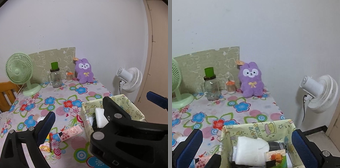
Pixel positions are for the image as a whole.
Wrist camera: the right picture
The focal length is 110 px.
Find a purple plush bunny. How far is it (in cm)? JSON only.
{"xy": [251, 80], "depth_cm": 60.5}
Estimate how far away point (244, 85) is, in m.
0.611
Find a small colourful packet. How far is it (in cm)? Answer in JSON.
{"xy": [276, 161], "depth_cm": 22.6}
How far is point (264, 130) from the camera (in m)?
0.296
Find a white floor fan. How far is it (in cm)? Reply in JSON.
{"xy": [319, 93], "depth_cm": 61.6}
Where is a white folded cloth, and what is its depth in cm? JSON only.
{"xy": [251, 150], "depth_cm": 24.2}
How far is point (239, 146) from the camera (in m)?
0.244
